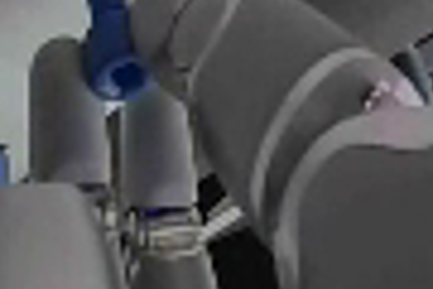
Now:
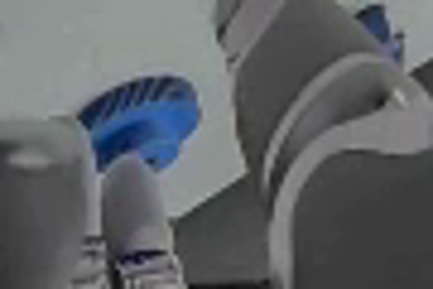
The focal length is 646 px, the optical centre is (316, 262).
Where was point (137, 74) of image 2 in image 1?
out of view
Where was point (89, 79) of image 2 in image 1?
out of view
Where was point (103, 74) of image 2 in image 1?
out of view
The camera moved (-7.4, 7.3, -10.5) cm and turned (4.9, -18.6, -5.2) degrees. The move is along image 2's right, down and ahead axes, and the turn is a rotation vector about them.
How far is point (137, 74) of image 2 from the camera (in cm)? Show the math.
In image 1: out of view, so can't triangulate
Depth by eye ≈ 25.7 cm
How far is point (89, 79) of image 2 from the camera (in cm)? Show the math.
In image 1: out of view, so can't triangulate
Depth by eye ≈ 24.0 cm
